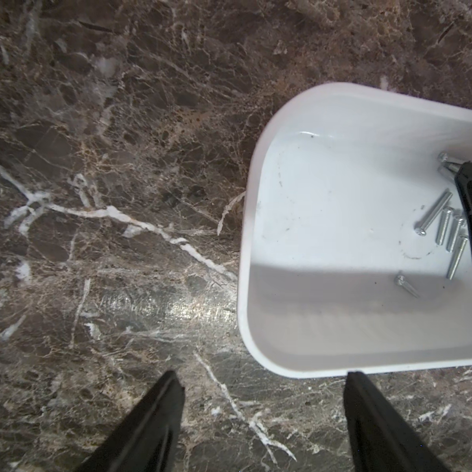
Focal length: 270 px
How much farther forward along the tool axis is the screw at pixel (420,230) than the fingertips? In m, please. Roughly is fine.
0.14 m.
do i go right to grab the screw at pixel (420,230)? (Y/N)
Y.
